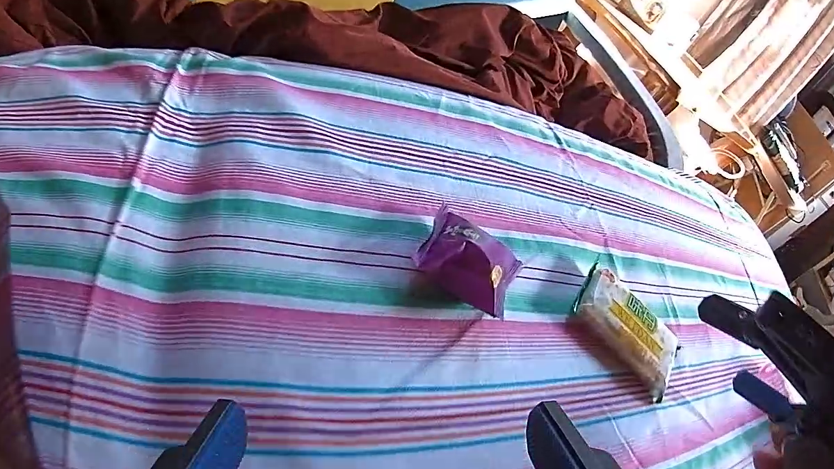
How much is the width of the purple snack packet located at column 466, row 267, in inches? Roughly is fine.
2 inches
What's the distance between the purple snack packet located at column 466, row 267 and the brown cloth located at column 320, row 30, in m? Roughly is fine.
0.24 meters
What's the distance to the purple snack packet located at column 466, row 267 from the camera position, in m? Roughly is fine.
0.23 meters
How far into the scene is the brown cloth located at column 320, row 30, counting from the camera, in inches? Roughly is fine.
12 inches
